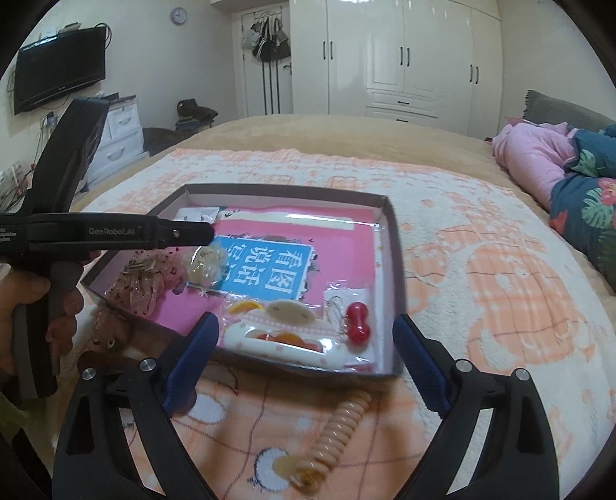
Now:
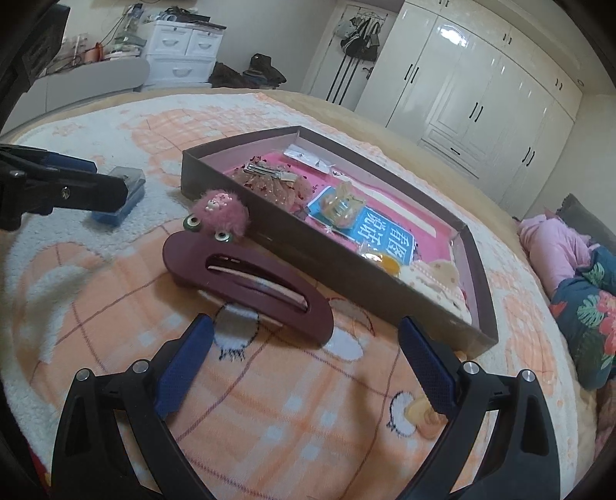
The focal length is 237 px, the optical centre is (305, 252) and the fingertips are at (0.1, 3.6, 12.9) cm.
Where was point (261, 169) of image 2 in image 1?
[133, 267]
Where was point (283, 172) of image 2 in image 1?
[150, 260]
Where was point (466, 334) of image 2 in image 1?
[339, 378]
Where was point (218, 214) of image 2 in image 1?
[102, 330]
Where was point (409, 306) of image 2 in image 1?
[254, 364]
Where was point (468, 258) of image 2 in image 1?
[391, 240]
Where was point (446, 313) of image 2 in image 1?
[292, 365]
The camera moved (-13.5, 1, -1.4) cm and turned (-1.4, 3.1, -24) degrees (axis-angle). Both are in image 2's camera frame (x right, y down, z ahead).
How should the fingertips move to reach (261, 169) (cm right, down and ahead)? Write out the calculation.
In image 1: (133, 267)
Lens distortion: too large to triangulate
Depth: about 19.6 cm
Right of the camera: about -3.9 cm
Down from the camera: about -7.3 cm
Offset = (right, down, depth) - fingertips = (-3.9, -7.3, 19.6) - (0.1, 3.6, 12.9) = (-4.0, -10.9, 6.7) cm
If I closed now, would that point be between the fingertips? no
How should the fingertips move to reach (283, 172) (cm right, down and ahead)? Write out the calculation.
In image 1: (150, 260)
Lens distortion: too large to triangulate
Depth: about 19.8 cm
Right of the camera: about -1.9 cm
Down from the camera: about -7.0 cm
Offset = (right, down, depth) - fingertips = (-1.9, -7.0, 19.8) - (0.1, 3.6, 12.9) = (-2.0, -10.6, 6.9) cm
If I closed now, would that point be between the fingertips? no
